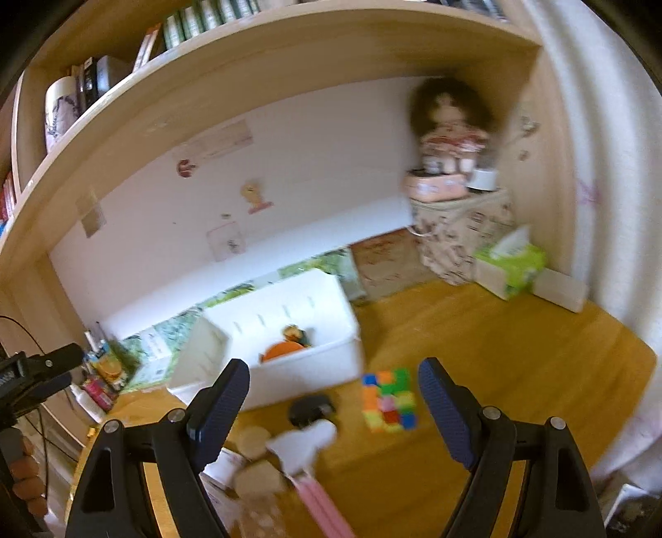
What is the depth value of the multicoloured cube puzzle near x=389, y=399?
(A) 25 cm (B) 62 cm (C) 15 cm (D) 39 cm

A

What is the depth value of the spot at x=439, y=416?
(A) 8 cm (B) 2 cm (C) 5 cm

A

What is the depth value of the spot at x=333, y=356?
(A) 32 cm (B) 64 cm

A

What is the depth value of the spot at x=200, y=212?
(A) 73 cm (B) 120 cm (C) 45 cm

C

What is the depth value of the spot at x=221, y=180?
(A) 21 cm (B) 88 cm (C) 43 cm

C

What is the depth value of the spot at x=378, y=427?
(A) 6 cm (B) 55 cm (C) 26 cm (D) 12 cm

C

how far away is the spot at x=387, y=287 from the camera in this shot
(A) 30 cm (B) 175 cm (C) 97 cm (D) 54 cm

D

Report the point-to-point distance between the spot at x=387, y=287 and the multicoloured cube puzzle near x=389, y=399.
(A) 32 cm (B) 15 cm

A

